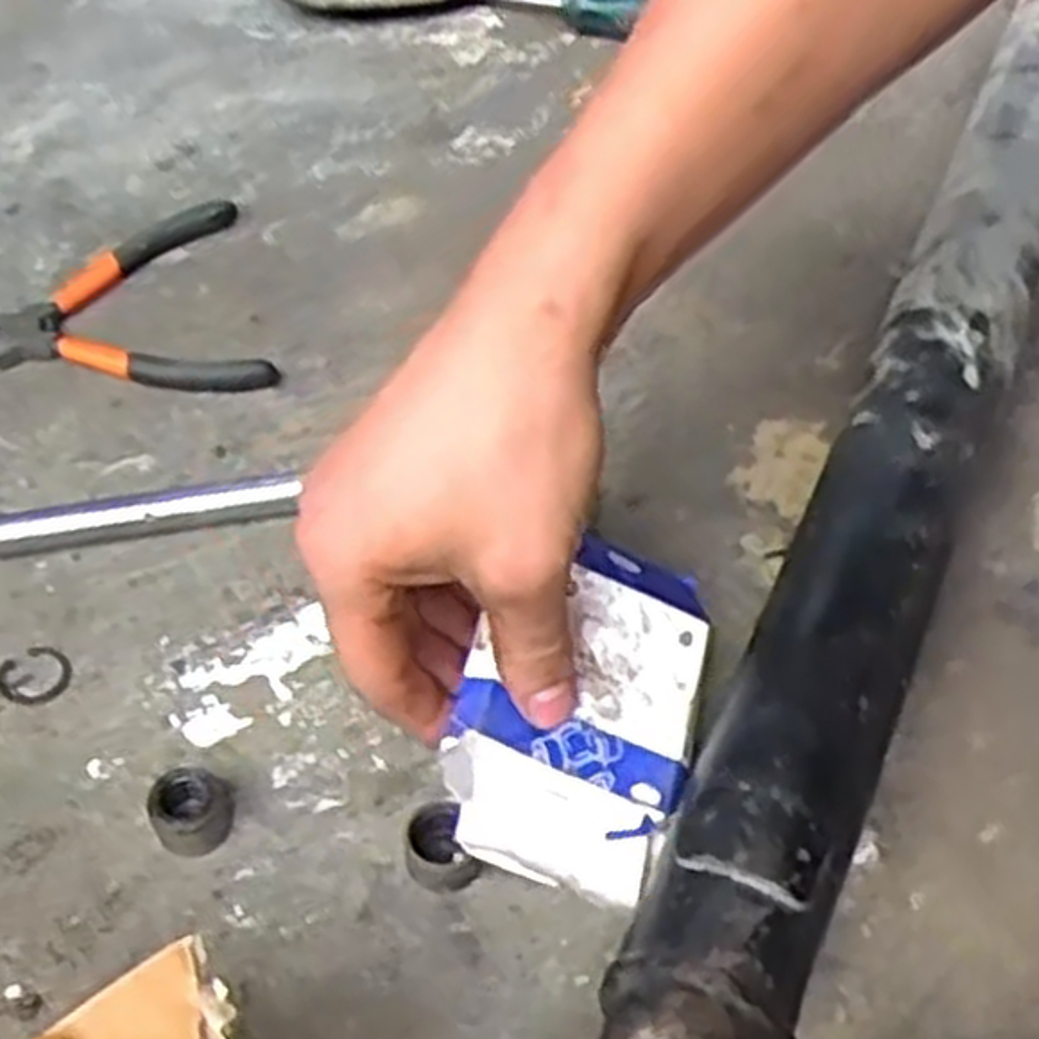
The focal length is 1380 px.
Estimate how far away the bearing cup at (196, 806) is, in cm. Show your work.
Edge pixels: (190, 766), (190, 857)
Real span ≈ 2.9 cm
Span in pixels = 857 − 766 = 91 px
Distance = focal length × real span ÷ span in pixels = 1380 × 2.9 ÷ 91 = 44.0 cm
